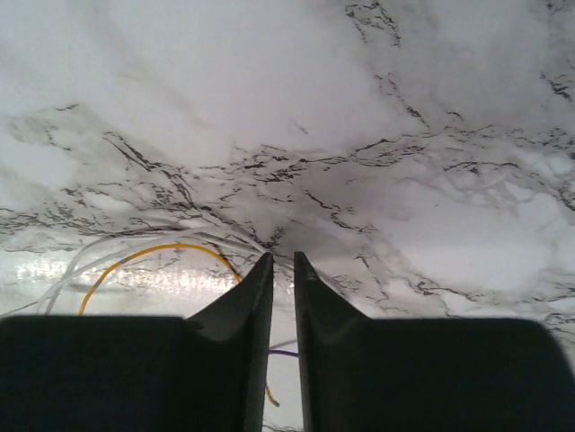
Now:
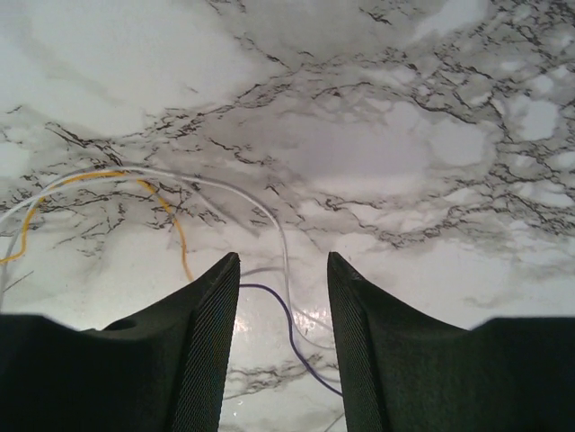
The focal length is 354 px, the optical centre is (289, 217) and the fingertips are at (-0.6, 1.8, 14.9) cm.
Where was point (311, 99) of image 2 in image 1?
[442, 170]
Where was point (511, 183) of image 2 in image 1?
out of view
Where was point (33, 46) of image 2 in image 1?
[108, 29]
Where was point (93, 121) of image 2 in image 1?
[167, 141]
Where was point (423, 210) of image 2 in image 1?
[520, 311]
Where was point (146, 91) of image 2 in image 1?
[243, 118]
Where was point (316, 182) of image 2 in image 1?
[415, 262]
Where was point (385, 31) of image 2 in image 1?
[561, 108]
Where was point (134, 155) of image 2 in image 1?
[208, 191]
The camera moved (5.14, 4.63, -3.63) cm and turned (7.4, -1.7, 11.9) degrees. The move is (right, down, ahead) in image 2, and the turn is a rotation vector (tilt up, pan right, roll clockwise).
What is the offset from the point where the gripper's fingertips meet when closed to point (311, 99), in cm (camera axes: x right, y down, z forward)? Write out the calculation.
In image 1: (442, 170)
Lens distortion: small
With the camera's turn undone = (442, 170) rotated by (-7.4, 1.7, -11.9) degrees = (444, 184)
Parallax in x = 444 - 311 = 133 px
Pixels from centre = 444 - 289 = 155 px
Depth = (focal length * move right - pixels from centre * move ahead) / parallax = (354 * 5.14 - 155 * (-3.63)) / 133 = (1819.56 - (-562.65)) / 133 = 2382.21 / 133 = 17.9 cm
Right of the camera = (x - centre x) * depth / focal length = (311 - 289) * 17.9 / 354 = 1.1 cm
Down from the camera = (y - centre y) * depth / focal length = (99 - 217) * 17.9 / 354 = -6.0 cm
Offset = (right, down, depth) - fingertips = (1.1, -6.0, 17.9) - (-0.6, 1.8, 14.9) = (1.7, -7.8, 3.0) cm
Would closing now pinch that exact spot? no
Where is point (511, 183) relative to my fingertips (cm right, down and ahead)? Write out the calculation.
In image 1: out of view, so can't triangulate
Depth by eye ~ 19.7 cm
Right of the camera ~ 12.5 cm
Down from the camera ~ -2.0 cm
Offset = (right, down, depth) - fingertips = (12.5, -2.0, 19.7) - (-0.6, 1.8, 14.9) = (13.1, -3.8, 4.8) cm
Would closing now pinch that exact spot? no
